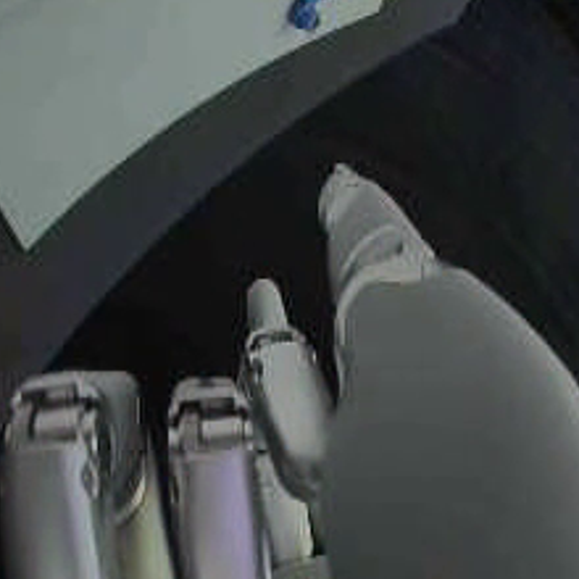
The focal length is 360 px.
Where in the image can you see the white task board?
(61,6)

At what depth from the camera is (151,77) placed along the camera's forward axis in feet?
0.646

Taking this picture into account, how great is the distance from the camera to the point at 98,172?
209mm

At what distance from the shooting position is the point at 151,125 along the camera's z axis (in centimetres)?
22.4

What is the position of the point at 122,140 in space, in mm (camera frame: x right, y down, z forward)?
(-107, -75, 211)

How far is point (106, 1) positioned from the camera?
0.138m

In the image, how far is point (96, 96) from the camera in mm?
171

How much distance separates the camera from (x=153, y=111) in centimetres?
21.8

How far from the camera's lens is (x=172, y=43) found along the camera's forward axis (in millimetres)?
192

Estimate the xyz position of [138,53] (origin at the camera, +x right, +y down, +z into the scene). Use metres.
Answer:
(-0.086, -0.103, 0.176)

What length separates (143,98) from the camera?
20.4cm
